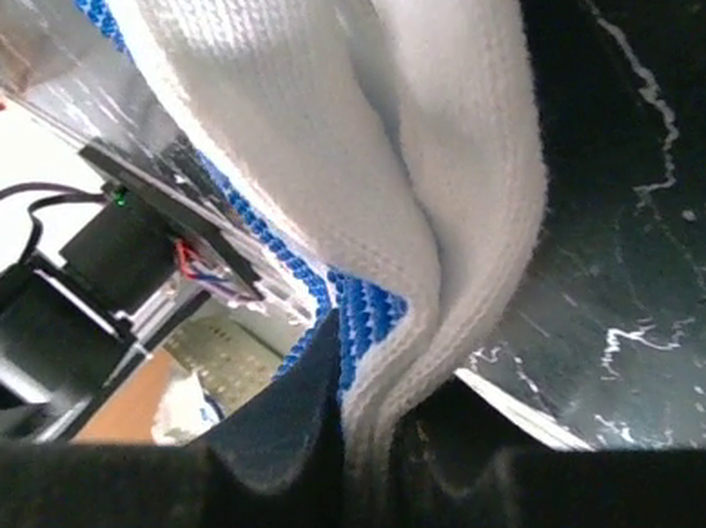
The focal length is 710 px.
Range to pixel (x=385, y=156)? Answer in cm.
8 cm

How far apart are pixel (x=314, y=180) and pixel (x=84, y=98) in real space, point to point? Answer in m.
0.32 m

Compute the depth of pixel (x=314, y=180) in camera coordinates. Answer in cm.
8 cm

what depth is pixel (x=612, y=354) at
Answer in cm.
14 cm

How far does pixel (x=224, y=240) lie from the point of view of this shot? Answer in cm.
40 cm

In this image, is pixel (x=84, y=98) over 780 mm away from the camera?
no

